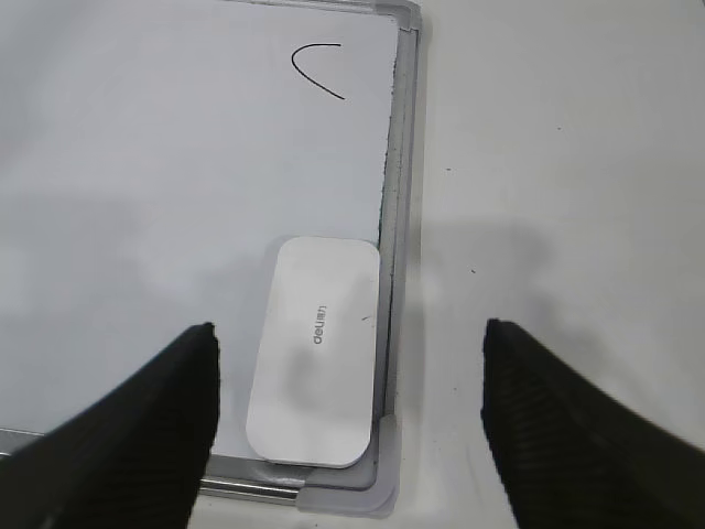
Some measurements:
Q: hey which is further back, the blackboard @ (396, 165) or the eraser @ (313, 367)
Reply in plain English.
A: The more distant is the blackboard.
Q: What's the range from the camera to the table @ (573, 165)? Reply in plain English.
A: I'd say 42.0 cm.
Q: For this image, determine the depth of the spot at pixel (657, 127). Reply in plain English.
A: Somewhere near 44.8 cm.
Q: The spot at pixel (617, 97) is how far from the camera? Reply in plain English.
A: 46.8 cm or so.
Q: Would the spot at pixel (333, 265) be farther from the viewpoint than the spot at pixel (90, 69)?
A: No
